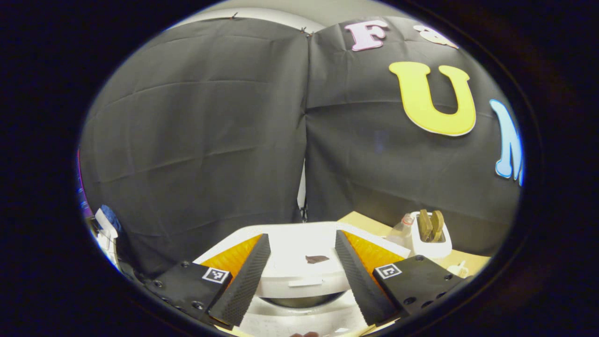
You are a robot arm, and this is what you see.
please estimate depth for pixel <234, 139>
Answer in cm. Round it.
49 centimetres

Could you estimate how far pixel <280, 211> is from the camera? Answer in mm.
643 millimetres

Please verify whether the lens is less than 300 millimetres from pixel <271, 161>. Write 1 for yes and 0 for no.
0

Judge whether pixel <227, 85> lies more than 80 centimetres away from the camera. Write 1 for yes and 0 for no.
0

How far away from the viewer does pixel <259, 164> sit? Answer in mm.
556 millimetres

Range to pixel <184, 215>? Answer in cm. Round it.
42 centimetres

